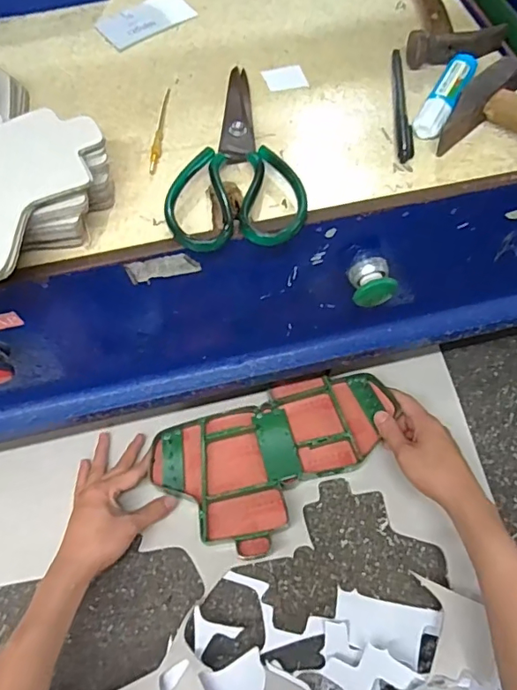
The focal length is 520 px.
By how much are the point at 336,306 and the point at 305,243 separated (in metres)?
0.119

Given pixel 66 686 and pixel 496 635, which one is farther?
pixel 66 686

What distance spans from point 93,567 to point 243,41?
53.3 centimetres

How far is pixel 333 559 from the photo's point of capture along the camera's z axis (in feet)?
1.888

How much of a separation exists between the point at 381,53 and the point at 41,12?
34.3cm

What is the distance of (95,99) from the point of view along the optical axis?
467 millimetres

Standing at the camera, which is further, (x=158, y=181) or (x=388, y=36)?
(x=388, y=36)

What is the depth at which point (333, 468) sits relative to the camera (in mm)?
591

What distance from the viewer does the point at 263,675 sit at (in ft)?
1.702

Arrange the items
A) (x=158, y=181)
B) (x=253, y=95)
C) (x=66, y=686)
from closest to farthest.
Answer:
(x=158, y=181), (x=253, y=95), (x=66, y=686)

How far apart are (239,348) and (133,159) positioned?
0.211m

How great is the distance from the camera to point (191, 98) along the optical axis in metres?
0.462

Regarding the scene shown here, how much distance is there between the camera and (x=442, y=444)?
1.765 ft

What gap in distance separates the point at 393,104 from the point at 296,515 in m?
0.434

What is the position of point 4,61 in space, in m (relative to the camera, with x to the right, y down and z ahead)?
(-0.244, -0.273, 0.499)

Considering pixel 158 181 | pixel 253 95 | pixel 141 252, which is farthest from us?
pixel 253 95

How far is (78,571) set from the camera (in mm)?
495

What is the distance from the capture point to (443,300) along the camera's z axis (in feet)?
1.787

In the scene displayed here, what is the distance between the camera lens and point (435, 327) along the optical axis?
1.834ft

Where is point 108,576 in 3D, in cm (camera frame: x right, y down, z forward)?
(-16.6, 25.6, 57.3)

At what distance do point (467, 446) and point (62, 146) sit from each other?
0.530 m

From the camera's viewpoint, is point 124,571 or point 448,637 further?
point 124,571

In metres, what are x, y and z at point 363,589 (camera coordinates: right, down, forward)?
(0.114, 0.266, 0.562)
